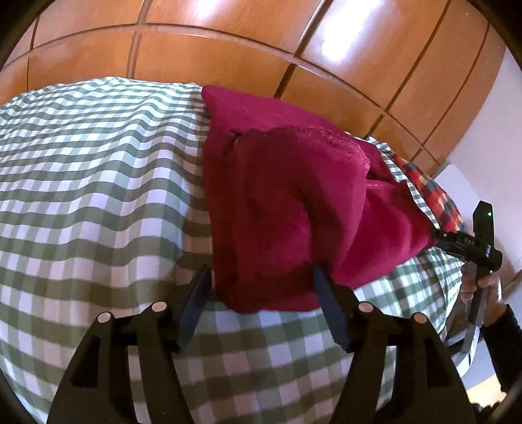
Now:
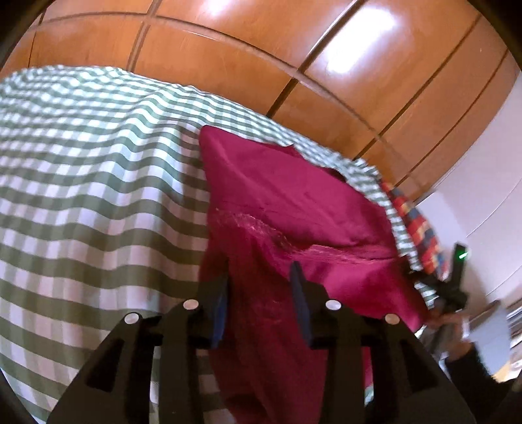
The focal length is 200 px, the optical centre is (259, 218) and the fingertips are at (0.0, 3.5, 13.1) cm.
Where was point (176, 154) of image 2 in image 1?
[184, 139]
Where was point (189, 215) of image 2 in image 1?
[201, 191]
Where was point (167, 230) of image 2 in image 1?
[180, 204]
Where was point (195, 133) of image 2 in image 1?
[201, 121]
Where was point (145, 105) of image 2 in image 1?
[149, 103]
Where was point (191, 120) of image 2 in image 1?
[197, 110]
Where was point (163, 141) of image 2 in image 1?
[170, 129]
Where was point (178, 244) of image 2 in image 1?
[193, 218]
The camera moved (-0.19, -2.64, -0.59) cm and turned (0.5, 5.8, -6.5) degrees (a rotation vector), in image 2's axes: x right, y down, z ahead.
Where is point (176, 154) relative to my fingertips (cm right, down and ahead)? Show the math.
Same point in image 1: (184, 139)
Lens distortion: too large to triangulate
Estimated depth ≈ 20.6 cm
Right of the camera ≈ -9.5 cm
Down from the camera ≈ -7.3 cm
Offset = (right, down, depth) - fingertips = (-9.5, -7.3, 20.6) - (0.0, 3.5, 13.1) = (-9.5, -10.8, 7.5) cm
Would closing now pinch that exact spot? no
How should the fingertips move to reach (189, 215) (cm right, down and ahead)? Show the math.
Same point in image 1: (201, 191)
Lens distortion: small
Without the rotation = (201, 191) rotated by (-0.5, -5.8, 6.5) degrees = (182, 184)
Disparity in y = 184 - 215 = -31 px
Pixels from centre = 184 - 218 = -34 px
Depth = (focal length × move down - pixels from centre × move ahead) / disparity = (200 × (-2.64) - (-34) × (-0.59)) / (-31) = (-528 - 20.06) / (-31) = -548.06 / (-31) = 17.7 cm
Right of the camera ≈ -6.5 cm
Down from the camera ≈ -0.2 cm
Offset = (right, down, depth) - fingertips = (-6.5, -0.2, 17.7) - (0.0, 3.5, 13.1) = (-6.5, -3.7, 4.6) cm
Would closing now pinch that exact spot? no
